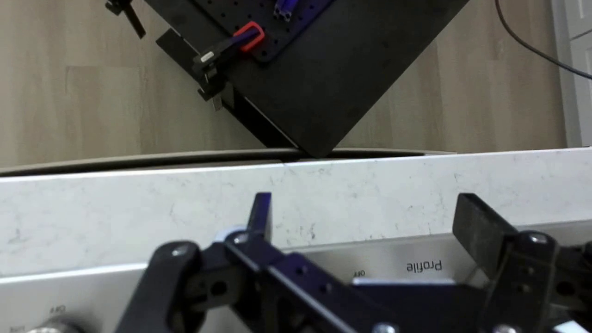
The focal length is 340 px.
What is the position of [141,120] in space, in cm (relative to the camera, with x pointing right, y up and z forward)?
(-50.1, 14.8, 108.1)

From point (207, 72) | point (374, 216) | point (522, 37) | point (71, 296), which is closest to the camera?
point (71, 296)

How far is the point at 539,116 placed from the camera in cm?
138.5

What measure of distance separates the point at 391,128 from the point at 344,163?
101.8 centimetres

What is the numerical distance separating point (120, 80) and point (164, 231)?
3.267 feet

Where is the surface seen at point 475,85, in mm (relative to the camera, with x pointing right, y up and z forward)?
(696, 321, 1335)

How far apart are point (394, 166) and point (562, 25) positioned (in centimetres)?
163.5

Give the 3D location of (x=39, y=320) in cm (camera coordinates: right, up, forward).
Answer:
(-17.7, -10.5, 23.1)

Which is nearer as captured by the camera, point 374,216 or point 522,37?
point 374,216

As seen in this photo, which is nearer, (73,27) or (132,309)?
(132,309)

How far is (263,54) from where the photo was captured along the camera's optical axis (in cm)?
47.5

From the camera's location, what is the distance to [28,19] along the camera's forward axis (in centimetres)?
104.1

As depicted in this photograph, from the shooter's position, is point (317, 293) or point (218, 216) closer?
point (317, 293)

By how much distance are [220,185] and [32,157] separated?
3.425 ft

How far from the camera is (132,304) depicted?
3.34 inches

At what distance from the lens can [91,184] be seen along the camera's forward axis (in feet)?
0.830

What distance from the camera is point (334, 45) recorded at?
49.8 centimetres

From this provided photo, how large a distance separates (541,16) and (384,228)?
5.444ft

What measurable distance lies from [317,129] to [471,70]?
1.125m

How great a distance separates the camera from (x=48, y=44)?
41.22 inches

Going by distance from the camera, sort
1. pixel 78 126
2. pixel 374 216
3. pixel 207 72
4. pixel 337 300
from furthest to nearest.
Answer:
1. pixel 78 126
2. pixel 207 72
3. pixel 374 216
4. pixel 337 300

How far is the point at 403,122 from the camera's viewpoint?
1263mm

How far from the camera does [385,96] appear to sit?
126.3 cm
